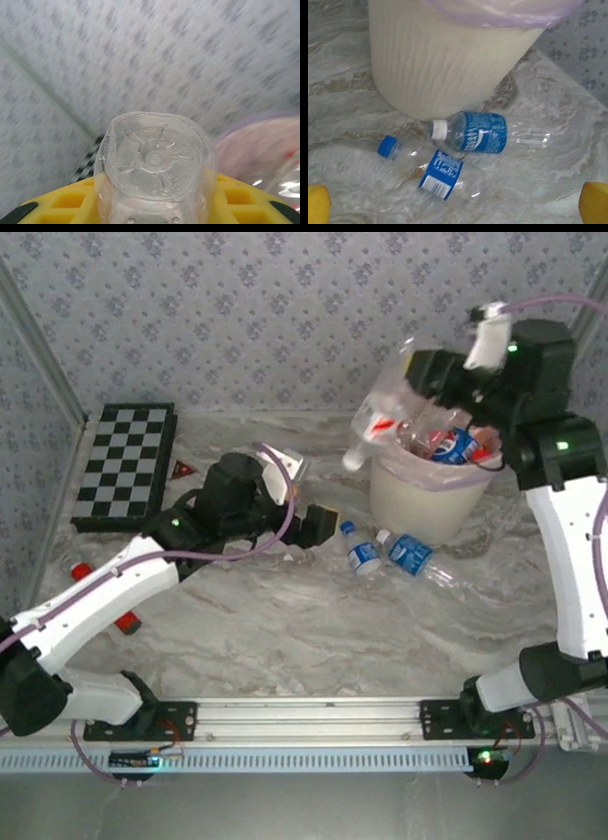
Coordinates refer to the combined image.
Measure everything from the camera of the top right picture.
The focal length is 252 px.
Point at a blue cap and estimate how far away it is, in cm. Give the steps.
Position in the image: (387, 147)
Endpoints: (381, 155), (392, 137)
Size in pixels = √((392 - 381)² + (155 - 137)²) = 21 px
Actual size ≈ 2.8 cm
Distance = focal length · actual size / size in pixels = 252 · 2.8 / 21 = 33.6 cm
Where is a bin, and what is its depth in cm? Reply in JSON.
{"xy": [441, 58], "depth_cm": 27.2}
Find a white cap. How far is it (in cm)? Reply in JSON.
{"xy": [439, 130], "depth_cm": 37.2}
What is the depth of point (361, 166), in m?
0.35
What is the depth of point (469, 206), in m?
0.37
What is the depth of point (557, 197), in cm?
41.5
